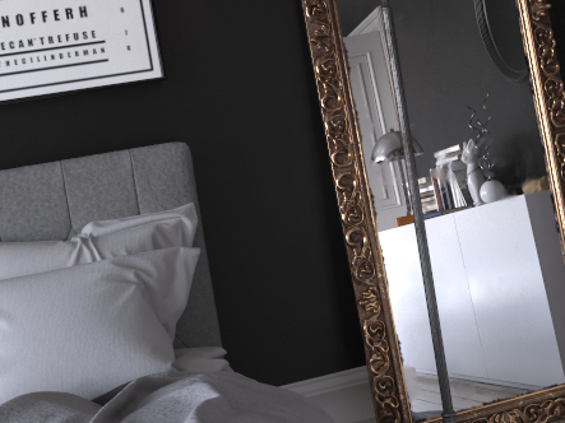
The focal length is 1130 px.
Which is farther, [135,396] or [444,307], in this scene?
[444,307]

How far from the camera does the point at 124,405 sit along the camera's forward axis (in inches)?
121

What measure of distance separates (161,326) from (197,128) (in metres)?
0.90

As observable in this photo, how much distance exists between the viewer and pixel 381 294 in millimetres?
4172

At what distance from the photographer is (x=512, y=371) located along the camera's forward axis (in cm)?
431

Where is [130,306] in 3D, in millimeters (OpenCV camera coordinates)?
(-449, 280, 3472)

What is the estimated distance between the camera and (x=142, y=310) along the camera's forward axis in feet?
11.5

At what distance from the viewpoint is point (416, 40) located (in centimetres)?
424

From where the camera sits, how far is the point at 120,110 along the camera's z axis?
410 centimetres

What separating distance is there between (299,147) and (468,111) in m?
0.66

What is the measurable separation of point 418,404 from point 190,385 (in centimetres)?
145

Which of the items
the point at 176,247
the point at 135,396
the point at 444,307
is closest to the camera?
the point at 135,396

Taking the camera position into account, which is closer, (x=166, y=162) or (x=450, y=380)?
(x=166, y=162)

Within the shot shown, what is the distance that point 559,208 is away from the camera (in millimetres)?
4341

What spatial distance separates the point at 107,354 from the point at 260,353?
1.03m

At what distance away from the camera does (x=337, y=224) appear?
4311 millimetres

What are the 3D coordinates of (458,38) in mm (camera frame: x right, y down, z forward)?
(674, -663, 4276)

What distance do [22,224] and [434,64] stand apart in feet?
5.25

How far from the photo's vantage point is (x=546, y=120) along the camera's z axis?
432 cm

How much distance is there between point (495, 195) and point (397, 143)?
1.45 feet

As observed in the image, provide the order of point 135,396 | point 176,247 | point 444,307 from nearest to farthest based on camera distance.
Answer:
point 135,396, point 176,247, point 444,307

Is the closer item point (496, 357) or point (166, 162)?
point (166, 162)

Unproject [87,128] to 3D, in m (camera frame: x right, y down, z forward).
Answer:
(-0.69, -0.30, 4.08)
